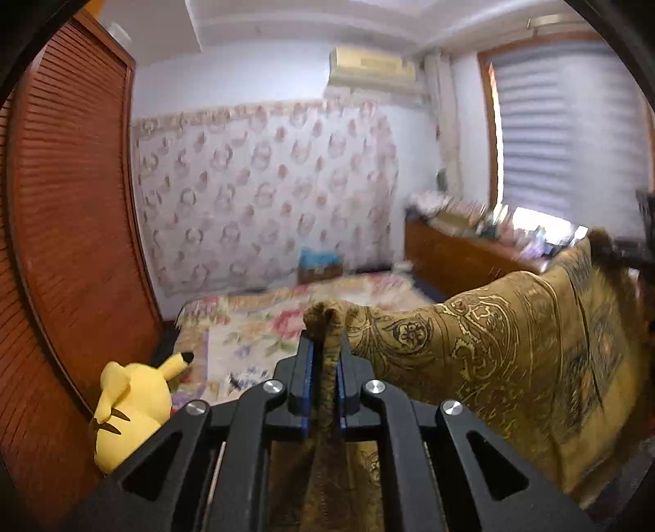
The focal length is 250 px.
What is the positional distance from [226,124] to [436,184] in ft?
6.801

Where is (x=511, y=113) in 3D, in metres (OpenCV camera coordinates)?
(1.478, -1.252, 1.267)

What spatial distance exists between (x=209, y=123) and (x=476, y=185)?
228.7cm

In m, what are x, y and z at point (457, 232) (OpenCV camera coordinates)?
(1.021, -0.302, 1.735)

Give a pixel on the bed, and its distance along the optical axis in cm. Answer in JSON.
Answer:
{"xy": [254, 327], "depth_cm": 116.2}

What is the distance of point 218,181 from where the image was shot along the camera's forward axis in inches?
69.22

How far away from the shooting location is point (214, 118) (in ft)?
5.125

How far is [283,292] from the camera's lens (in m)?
1.480

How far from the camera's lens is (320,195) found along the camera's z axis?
205.8 cm

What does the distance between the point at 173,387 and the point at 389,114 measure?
98.31 inches

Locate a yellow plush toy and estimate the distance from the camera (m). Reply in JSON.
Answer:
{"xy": [131, 401], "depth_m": 0.455}

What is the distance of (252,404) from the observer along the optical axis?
66mm

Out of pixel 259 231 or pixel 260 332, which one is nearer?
pixel 260 332

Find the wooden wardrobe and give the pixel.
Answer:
(74, 205)

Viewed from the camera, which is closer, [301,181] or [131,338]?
[131,338]

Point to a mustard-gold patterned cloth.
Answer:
(491,348)

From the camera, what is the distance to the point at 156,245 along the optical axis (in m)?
1.752

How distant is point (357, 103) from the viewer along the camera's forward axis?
1.828 metres

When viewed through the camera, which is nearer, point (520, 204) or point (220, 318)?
point (220, 318)

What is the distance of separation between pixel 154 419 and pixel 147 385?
101mm

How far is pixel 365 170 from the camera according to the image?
206.9 cm
